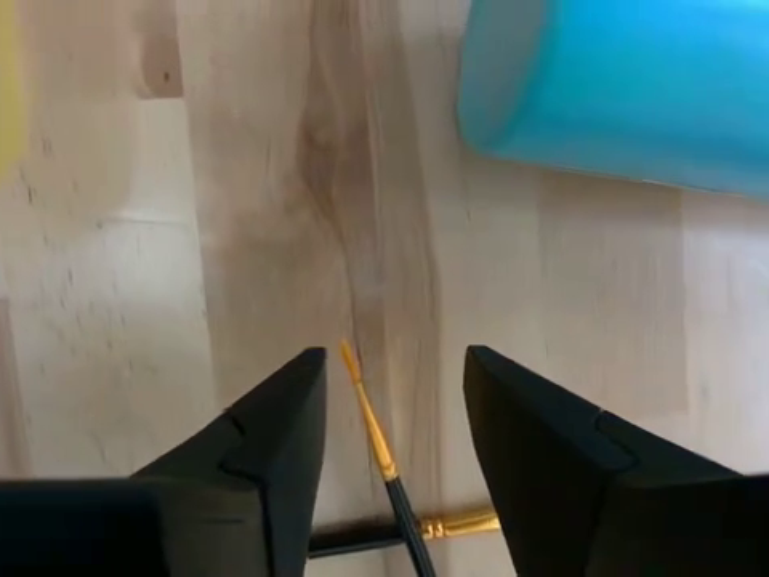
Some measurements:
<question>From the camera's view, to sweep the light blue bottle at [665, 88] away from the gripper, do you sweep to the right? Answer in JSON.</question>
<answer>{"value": "yes"}</answer>
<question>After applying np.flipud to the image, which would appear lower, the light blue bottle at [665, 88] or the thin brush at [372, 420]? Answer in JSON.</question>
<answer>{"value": "the light blue bottle"}</answer>
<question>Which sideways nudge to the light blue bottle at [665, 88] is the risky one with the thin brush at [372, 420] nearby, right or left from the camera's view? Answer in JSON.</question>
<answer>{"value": "left"}</answer>
